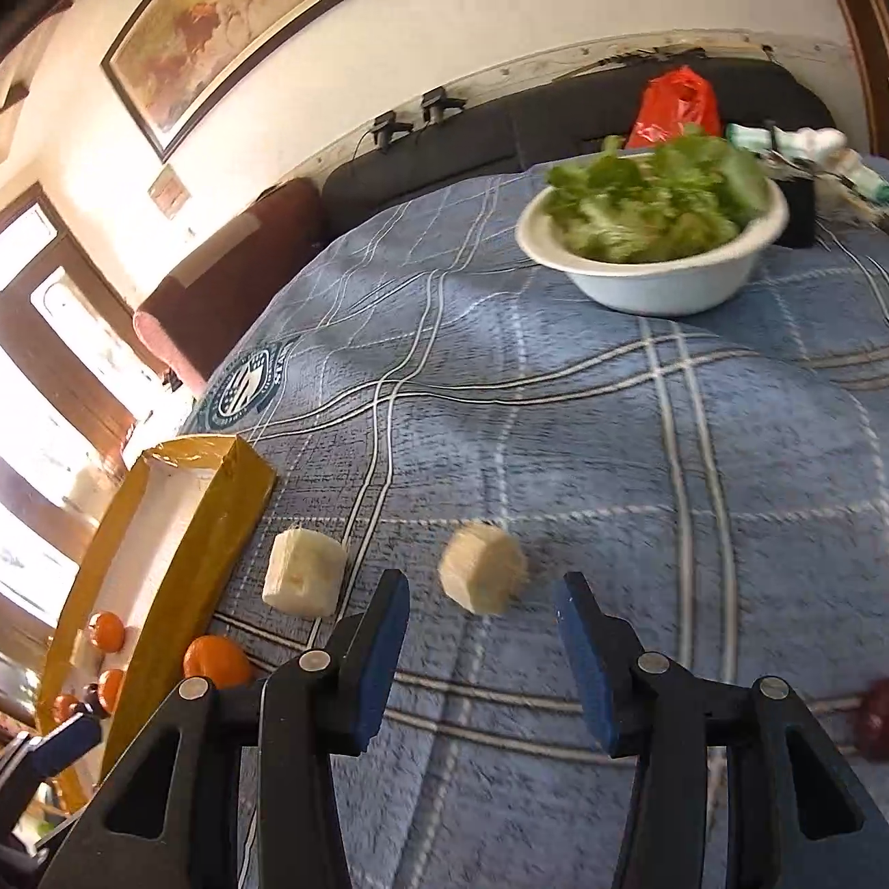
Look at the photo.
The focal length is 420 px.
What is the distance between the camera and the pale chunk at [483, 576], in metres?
about 0.136 m

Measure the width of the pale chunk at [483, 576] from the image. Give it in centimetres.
about 3.1 cm

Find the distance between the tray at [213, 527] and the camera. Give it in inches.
about 8.2 in

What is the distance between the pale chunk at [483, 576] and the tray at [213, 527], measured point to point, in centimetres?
about 17.2 cm

